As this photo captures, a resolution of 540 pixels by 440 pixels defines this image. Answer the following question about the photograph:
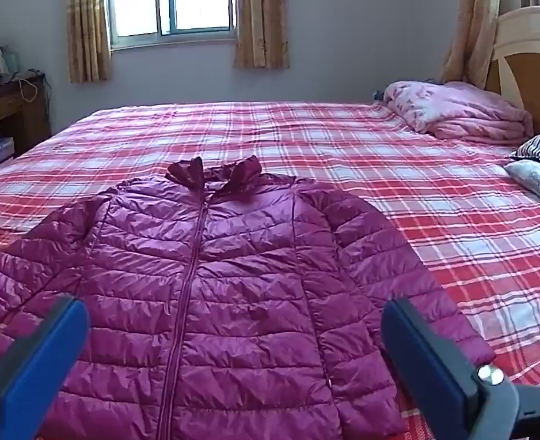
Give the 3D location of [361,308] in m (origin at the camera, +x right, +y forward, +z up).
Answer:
(0.112, 0.408, -0.107)

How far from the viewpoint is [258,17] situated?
2.026 metres

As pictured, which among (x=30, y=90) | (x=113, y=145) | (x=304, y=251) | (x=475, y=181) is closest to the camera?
(x=304, y=251)

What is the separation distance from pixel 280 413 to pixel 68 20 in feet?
8.942

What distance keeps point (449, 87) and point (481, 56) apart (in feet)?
0.952

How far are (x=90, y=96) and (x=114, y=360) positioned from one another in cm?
257.3

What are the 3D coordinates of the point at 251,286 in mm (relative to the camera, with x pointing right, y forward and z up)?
(-22, 430, -82)

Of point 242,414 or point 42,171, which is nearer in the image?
point 242,414

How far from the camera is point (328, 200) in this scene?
1.943ft

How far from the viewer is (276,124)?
1.210 meters

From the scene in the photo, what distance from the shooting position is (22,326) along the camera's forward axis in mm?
336

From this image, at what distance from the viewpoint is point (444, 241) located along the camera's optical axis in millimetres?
546

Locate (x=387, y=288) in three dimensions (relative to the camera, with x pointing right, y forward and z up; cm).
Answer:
(15.3, 43.4, -8.9)

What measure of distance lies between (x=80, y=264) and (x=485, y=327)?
545 mm

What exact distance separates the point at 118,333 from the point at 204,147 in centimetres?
72.3

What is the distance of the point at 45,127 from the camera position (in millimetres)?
2310

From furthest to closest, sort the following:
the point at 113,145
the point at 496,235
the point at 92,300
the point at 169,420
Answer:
the point at 113,145 → the point at 496,235 → the point at 92,300 → the point at 169,420

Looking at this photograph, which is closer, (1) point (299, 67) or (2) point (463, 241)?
(2) point (463, 241)

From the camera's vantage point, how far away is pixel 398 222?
2.000 ft

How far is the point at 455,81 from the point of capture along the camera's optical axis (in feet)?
4.908

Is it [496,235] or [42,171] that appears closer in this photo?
[496,235]

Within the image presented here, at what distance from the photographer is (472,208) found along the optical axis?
658 mm

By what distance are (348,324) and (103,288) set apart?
298 mm
